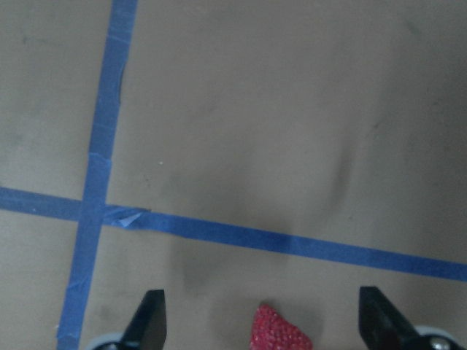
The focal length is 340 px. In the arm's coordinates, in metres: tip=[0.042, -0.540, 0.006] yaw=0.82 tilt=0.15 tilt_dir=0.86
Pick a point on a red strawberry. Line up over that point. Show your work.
Red strawberry: at (273, 333)
Where the gripper would land: (256, 290)
Offset right in the image ≈ 0.004 m
Offset up in the image ≈ -0.014 m
Image right, in the arm's axes = (cos(yaw), sin(yaw)) = (cos(0.82), sin(0.82)) = (0.682, 0.731)
Image up, in the arm's axes = (-sin(yaw), cos(yaw)) = (-0.731, 0.682)
Move = offset right × image right + offset up × image up = 0.004 × (0.682, 0.731) + (-0.014) × (-0.731, 0.682) = (0.013, -0.007) m
Goal = tip + move = (0.042, -0.540) + (0.013, -0.007) = (0.055, -0.547) m
Distance to move = √(0.013² + (-0.007)²) = 0.015 m
Lined up already (within 0.02 m)? 0.015 < 0.02, so yes
